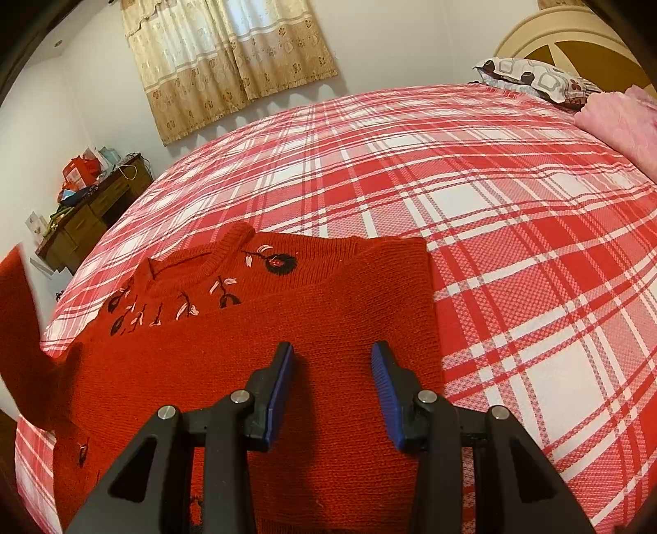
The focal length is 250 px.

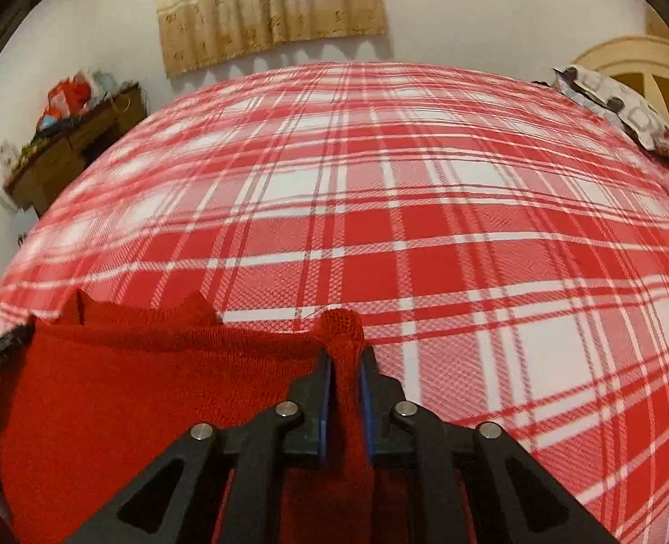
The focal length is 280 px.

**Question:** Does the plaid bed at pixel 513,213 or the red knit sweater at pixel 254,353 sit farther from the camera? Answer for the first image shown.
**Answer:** The plaid bed

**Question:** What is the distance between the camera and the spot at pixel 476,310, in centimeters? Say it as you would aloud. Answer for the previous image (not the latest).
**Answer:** Twelve centimetres

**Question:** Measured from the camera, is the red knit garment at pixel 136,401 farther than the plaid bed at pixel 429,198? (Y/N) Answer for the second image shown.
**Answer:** N

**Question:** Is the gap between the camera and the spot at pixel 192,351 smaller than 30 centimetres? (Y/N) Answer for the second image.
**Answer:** Y

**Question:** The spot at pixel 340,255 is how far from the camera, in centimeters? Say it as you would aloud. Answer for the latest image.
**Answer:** Sixteen centimetres

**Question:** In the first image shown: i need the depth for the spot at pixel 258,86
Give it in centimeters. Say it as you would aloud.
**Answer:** One hundred thirty-one centimetres

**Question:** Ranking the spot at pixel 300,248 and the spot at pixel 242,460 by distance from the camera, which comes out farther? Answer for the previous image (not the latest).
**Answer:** The spot at pixel 300,248

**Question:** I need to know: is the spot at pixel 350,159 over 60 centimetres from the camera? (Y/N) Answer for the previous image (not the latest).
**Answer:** N

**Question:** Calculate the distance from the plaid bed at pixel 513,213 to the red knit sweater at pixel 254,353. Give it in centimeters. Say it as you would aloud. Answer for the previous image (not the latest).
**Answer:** Twenty-one centimetres

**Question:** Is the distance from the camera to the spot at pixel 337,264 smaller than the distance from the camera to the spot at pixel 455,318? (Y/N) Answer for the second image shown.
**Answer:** N

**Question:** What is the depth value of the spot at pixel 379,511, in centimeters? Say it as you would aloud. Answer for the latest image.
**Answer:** Eight centimetres

